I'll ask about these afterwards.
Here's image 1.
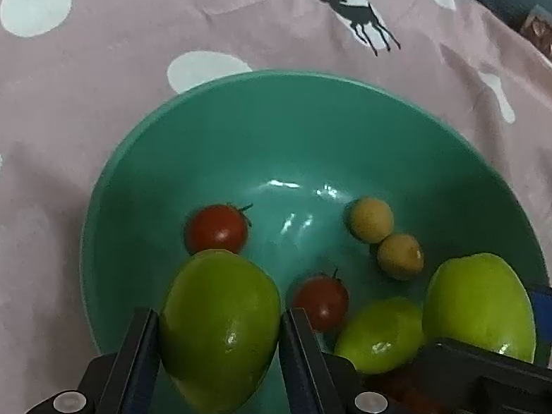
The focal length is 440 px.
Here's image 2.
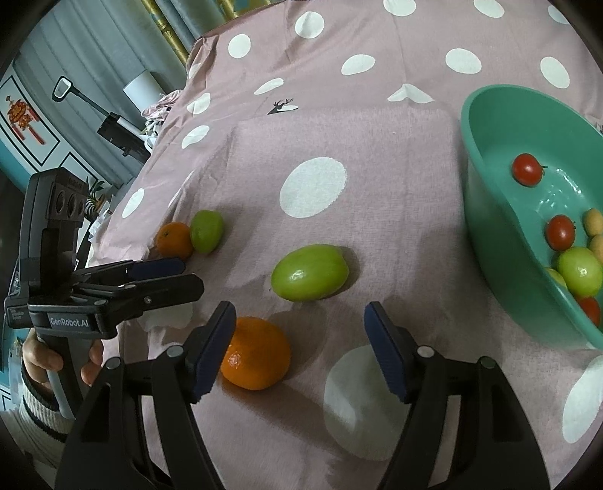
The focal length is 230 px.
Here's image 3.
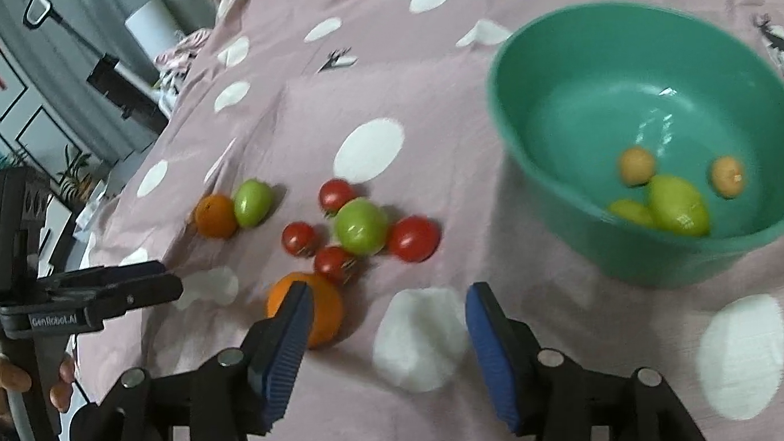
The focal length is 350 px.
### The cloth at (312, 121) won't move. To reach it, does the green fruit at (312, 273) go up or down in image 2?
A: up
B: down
A: up

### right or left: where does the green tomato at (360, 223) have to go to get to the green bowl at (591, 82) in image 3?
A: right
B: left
A: right

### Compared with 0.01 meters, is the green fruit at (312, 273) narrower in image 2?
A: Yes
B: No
B: No

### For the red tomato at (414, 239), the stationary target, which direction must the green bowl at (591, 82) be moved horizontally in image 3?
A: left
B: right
A: left

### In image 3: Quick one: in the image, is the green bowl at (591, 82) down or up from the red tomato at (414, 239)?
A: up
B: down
A: up

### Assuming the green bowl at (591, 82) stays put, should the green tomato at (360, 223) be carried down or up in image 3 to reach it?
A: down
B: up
B: up

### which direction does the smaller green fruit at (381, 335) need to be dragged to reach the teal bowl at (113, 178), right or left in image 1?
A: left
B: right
A: left

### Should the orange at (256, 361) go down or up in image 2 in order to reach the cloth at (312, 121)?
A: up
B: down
A: up

